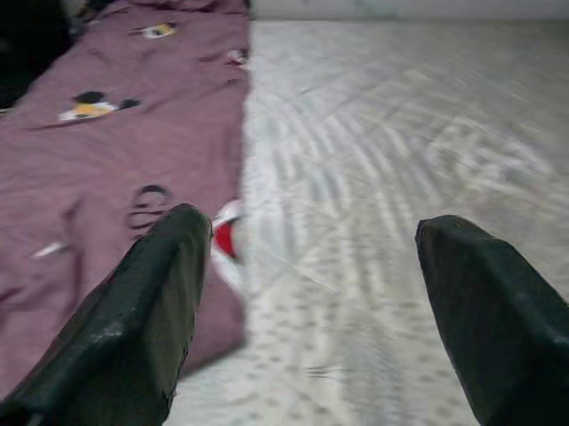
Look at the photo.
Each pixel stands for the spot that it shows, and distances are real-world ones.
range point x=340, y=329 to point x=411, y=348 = 65 millimeters
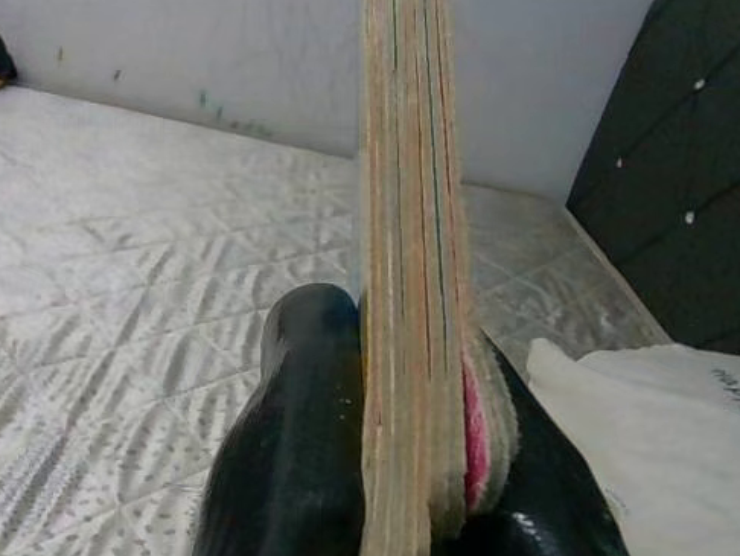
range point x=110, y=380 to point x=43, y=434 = 94 millimeters
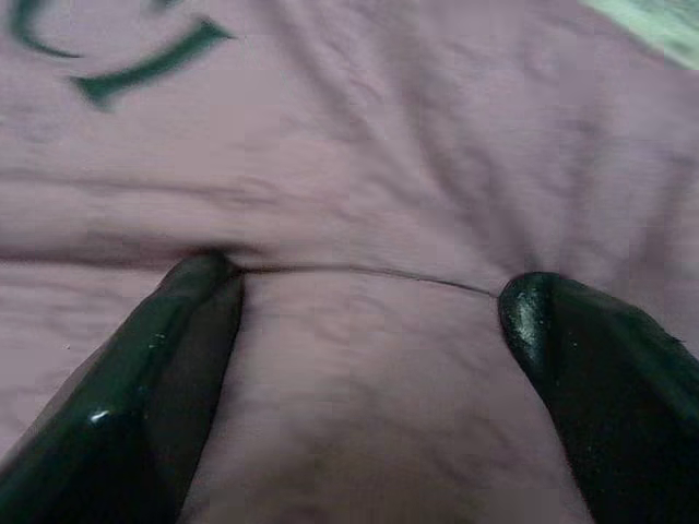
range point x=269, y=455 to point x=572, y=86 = 105 millimeters
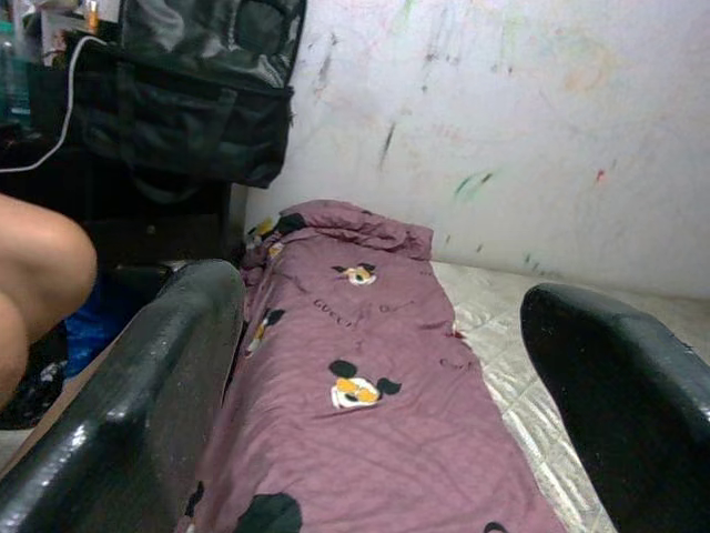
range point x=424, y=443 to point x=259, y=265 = 832 millimeters
